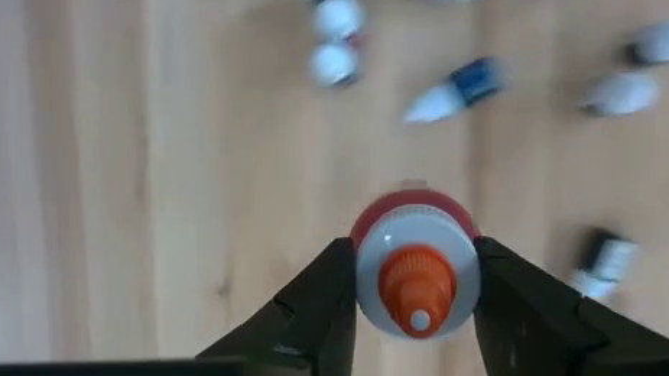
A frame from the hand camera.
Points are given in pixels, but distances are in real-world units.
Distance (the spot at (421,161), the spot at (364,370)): 12.3cm.
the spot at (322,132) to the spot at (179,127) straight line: 8.2cm.
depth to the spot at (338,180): 25.7cm.
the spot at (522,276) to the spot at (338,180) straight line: 17.8cm.
